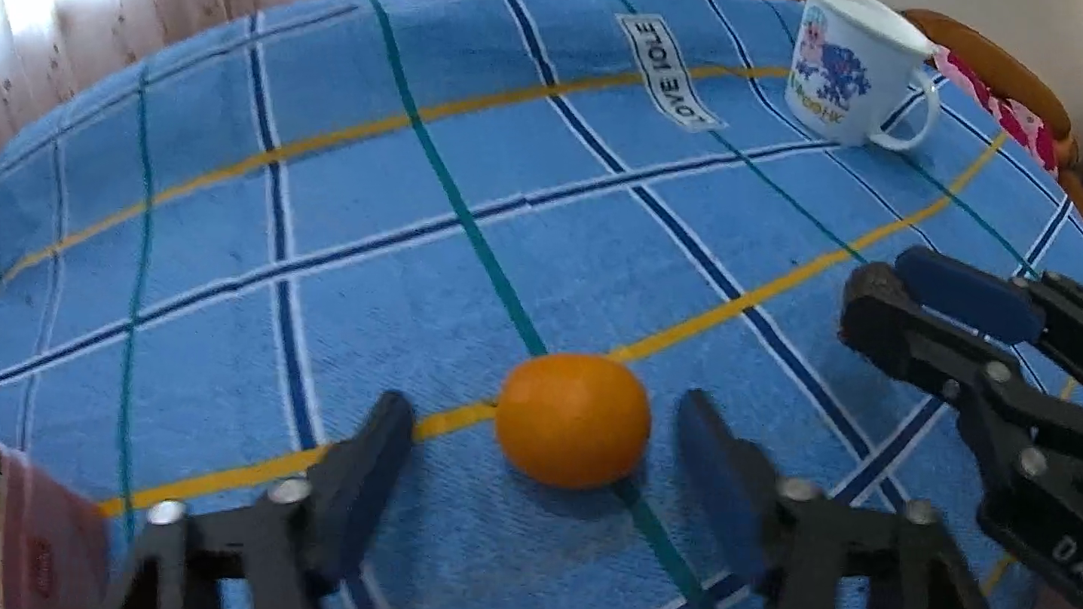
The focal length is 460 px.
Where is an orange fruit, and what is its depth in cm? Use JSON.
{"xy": [573, 421], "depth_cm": 10.3}
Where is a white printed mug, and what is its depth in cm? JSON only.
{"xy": [856, 64], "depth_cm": 21.3}
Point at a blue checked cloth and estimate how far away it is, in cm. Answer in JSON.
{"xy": [480, 157], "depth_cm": 20.8}
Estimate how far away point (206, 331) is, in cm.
13.8
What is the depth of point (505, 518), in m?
0.110
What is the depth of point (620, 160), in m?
0.216
